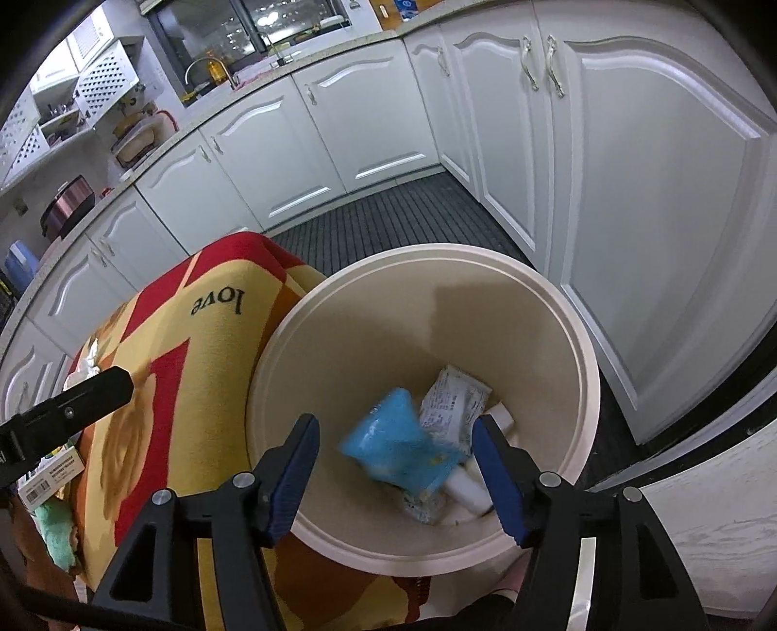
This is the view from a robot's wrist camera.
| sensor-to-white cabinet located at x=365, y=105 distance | 94.1 centimetres |
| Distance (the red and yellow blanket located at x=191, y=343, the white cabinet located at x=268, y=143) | 123.4 centimetres |
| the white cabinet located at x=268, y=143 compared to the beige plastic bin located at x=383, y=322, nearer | the beige plastic bin |
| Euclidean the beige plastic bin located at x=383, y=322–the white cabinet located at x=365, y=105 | 115.1 centimetres |
